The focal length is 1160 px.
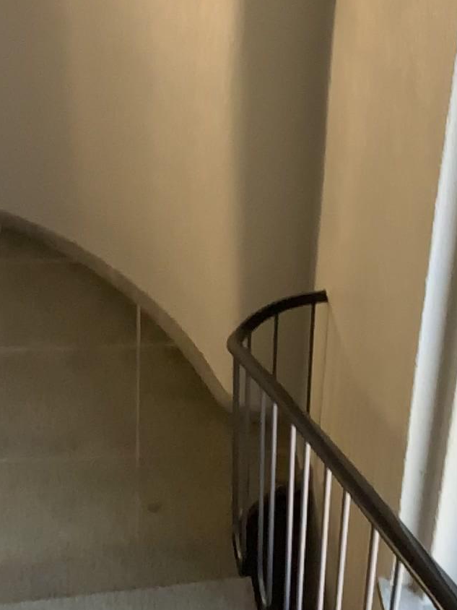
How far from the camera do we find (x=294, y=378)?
4.07 m

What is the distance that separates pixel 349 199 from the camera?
134 inches

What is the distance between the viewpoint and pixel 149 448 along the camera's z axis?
462cm

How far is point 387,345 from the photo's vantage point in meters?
3.33

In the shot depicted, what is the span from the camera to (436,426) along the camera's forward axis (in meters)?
2.75

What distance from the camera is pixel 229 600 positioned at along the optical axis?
3.68m

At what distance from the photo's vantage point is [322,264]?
3.61 meters

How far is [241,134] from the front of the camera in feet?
13.0

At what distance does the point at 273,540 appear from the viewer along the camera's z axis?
348cm
